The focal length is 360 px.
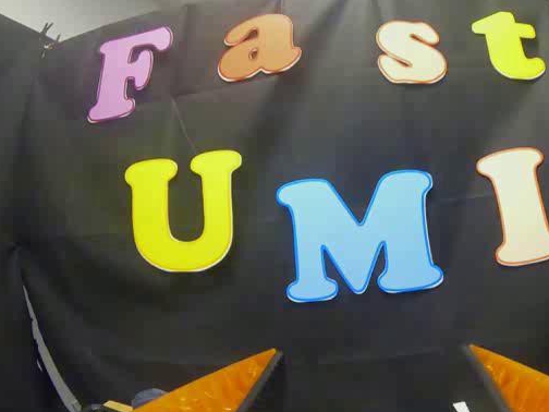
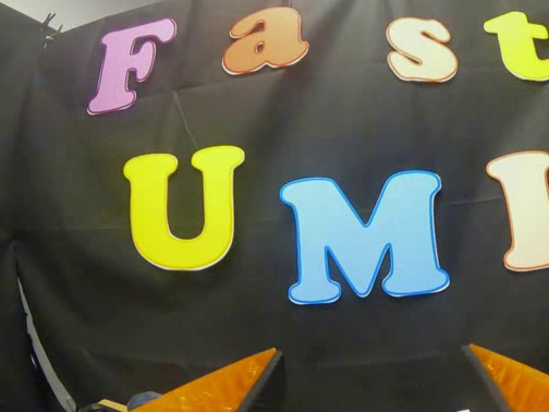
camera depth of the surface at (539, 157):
589 mm
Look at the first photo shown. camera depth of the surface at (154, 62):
996 mm
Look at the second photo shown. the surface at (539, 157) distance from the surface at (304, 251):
557 mm
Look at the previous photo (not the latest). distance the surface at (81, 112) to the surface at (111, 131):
193 mm
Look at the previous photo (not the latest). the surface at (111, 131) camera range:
978 mm
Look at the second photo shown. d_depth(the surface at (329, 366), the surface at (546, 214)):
129 mm
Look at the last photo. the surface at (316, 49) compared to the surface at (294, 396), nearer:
the surface at (294, 396)
